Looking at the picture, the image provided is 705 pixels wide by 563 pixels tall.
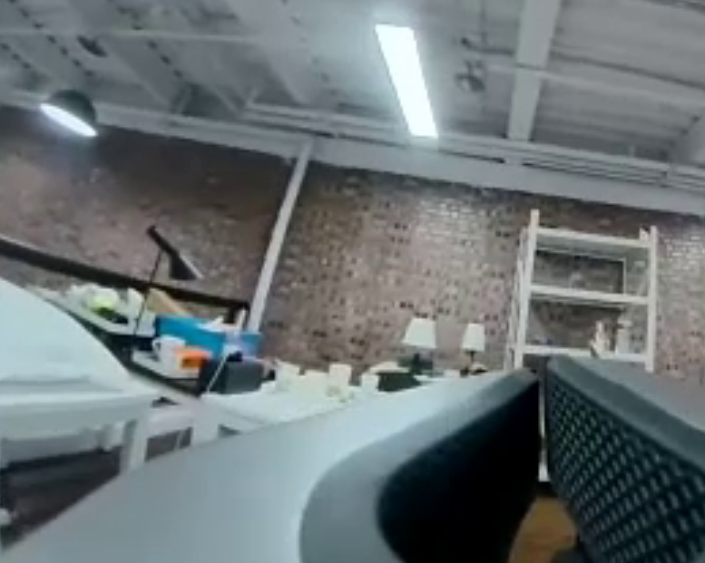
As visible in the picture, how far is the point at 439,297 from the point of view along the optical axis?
3.429 m

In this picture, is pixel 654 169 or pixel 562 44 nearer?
pixel 562 44

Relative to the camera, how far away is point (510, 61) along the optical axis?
94.00 inches

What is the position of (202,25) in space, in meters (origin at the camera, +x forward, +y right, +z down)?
(3.069, -1.342, -1.892)

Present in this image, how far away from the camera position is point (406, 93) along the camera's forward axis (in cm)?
226.5

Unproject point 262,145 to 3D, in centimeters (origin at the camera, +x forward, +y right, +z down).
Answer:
(410.1, -92.2, -126.4)

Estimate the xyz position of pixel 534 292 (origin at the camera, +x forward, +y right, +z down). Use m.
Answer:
(2.656, 1.199, 0.116)

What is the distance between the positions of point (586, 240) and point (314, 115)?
7.876 ft

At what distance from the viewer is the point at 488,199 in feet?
11.174

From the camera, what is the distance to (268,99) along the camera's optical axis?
3.772m

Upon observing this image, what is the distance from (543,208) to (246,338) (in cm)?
257.1

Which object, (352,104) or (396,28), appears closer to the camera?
(396,28)

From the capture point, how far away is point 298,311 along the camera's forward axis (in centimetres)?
375.7

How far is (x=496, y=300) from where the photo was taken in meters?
3.296

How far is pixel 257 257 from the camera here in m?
3.940

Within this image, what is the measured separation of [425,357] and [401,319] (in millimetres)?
394

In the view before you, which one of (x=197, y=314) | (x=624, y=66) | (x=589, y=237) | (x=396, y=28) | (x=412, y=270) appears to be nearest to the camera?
(x=396, y=28)

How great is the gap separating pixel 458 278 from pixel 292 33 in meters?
2.311

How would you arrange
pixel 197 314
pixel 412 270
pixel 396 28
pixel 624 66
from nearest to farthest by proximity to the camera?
1. pixel 396 28
2. pixel 624 66
3. pixel 412 270
4. pixel 197 314

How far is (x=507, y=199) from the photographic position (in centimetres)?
335.5

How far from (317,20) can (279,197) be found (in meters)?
1.672

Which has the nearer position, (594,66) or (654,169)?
(594,66)

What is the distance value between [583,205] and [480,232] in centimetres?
96.8
